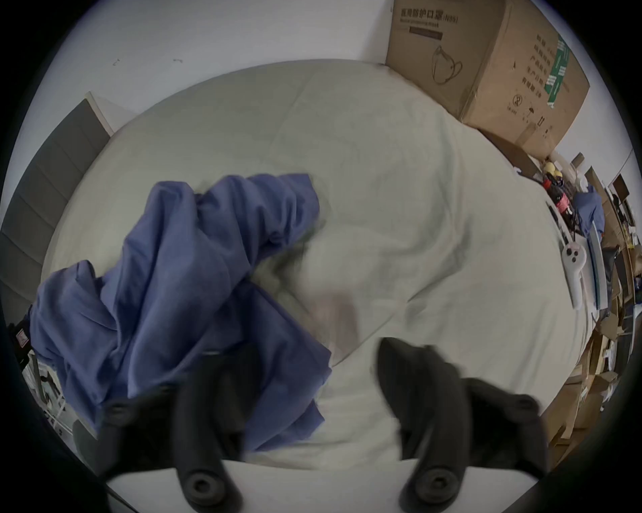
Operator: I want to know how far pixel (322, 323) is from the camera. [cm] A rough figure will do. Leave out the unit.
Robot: 12
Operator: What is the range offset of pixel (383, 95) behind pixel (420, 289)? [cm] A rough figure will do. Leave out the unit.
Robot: 15
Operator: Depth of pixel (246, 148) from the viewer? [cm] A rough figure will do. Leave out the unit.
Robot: 20
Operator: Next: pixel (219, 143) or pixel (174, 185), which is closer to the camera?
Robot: pixel (174, 185)
